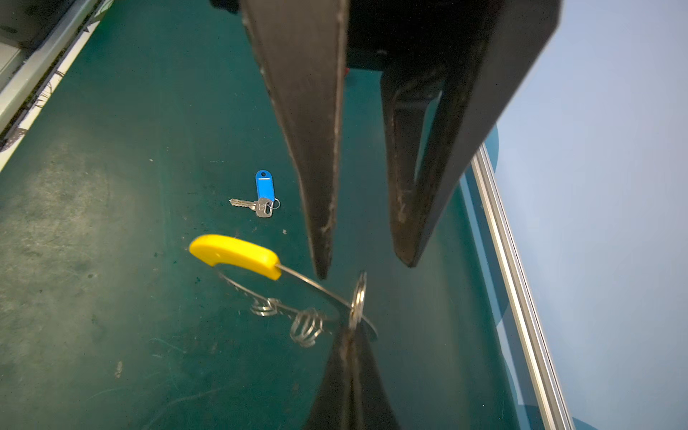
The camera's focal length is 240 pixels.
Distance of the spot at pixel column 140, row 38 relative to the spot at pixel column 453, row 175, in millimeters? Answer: Around 441 mm, point to point.
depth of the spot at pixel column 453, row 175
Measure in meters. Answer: I'd say 0.071 m.
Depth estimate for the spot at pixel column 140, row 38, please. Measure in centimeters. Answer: Close to 32.2 cm.
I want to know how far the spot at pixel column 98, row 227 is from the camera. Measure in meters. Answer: The depth is 0.231 m.
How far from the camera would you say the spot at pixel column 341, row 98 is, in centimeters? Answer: I'd say 5.6 cm.
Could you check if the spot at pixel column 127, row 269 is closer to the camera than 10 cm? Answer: No.
